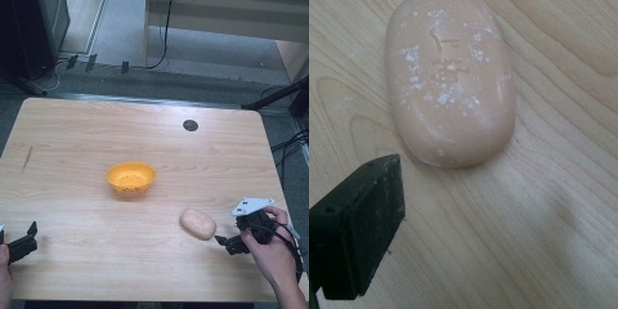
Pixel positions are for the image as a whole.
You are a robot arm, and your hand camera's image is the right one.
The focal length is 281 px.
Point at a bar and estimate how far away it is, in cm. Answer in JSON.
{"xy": [450, 80], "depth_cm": 11.9}
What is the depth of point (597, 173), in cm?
13.9
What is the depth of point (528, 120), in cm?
14.5
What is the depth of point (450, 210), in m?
0.132
